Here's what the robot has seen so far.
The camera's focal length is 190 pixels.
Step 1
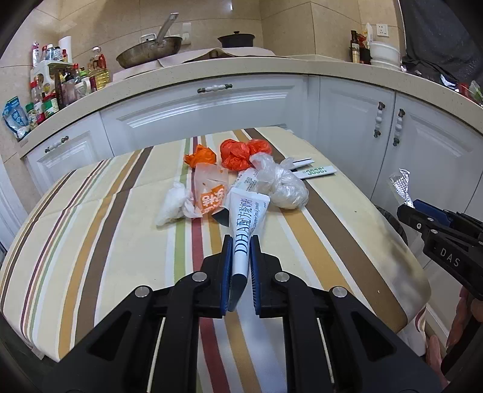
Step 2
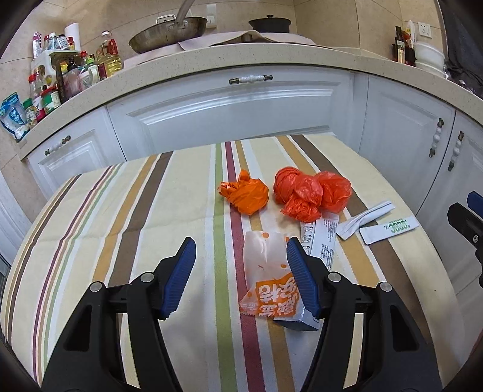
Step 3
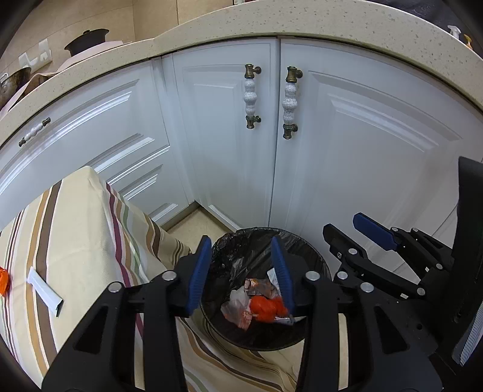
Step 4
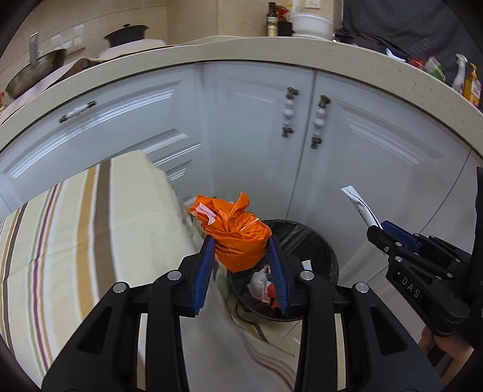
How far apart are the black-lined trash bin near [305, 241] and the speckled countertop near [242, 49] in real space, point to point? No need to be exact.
Approximately 21 inches
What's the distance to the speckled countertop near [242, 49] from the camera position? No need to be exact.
Approximately 14 inches
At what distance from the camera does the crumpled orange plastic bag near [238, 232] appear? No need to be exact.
Approximately 4 inches
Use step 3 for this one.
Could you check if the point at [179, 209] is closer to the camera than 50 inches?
Yes
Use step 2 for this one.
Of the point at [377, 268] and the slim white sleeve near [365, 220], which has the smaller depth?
The point at [377, 268]
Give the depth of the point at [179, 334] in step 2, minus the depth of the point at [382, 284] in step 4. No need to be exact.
-10 inches
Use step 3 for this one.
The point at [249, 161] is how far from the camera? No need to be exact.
Approximately 16 inches
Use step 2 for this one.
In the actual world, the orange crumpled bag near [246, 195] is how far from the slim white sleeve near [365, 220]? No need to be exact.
Approximately 6 inches
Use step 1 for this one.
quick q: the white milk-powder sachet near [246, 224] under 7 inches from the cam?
Yes
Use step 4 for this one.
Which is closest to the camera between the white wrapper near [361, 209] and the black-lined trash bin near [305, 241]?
The white wrapper
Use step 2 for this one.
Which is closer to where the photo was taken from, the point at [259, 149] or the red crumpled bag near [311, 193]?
The red crumpled bag near [311, 193]
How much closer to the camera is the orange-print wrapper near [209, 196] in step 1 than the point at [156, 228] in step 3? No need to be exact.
7 inches
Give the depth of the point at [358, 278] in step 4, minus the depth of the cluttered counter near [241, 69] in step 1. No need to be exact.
-3 inches
